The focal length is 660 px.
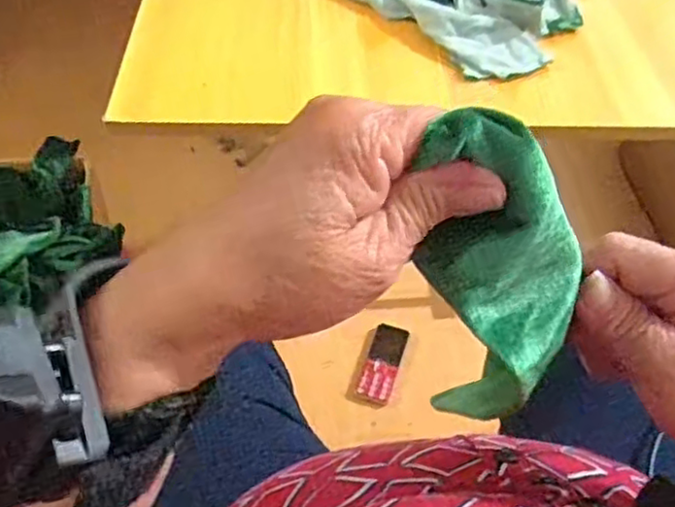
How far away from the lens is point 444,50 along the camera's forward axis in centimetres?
62.9

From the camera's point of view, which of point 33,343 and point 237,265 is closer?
point 33,343

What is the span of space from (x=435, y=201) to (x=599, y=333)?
0.318 ft

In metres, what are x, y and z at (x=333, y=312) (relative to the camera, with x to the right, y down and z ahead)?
(-0.001, 0.017, 0.194)

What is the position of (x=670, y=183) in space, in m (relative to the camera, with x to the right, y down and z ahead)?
(0.582, -0.123, 1.144)

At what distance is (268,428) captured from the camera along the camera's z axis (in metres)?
0.505

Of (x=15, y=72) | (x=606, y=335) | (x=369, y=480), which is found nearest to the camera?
(x=606, y=335)

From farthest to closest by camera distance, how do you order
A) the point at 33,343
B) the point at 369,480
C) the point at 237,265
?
the point at 369,480 → the point at 237,265 → the point at 33,343

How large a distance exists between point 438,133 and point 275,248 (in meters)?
0.058

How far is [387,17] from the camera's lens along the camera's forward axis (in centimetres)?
67.2

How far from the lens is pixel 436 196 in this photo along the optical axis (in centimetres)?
20.2

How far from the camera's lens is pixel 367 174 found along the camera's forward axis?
7.40 inches

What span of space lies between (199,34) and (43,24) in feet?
5.176

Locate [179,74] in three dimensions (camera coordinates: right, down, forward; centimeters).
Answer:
(-14.7, -16.6, 61.3)

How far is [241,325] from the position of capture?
0.619 feet

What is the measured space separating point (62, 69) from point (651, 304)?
2117 mm

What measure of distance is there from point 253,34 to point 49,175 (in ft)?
1.552

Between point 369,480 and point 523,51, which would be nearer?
point 369,480

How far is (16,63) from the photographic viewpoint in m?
1.978

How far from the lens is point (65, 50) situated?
6.678 feet

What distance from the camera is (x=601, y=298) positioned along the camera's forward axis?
0.246 meters

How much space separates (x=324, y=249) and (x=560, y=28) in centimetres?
59.5

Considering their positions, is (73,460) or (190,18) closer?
(73,460)
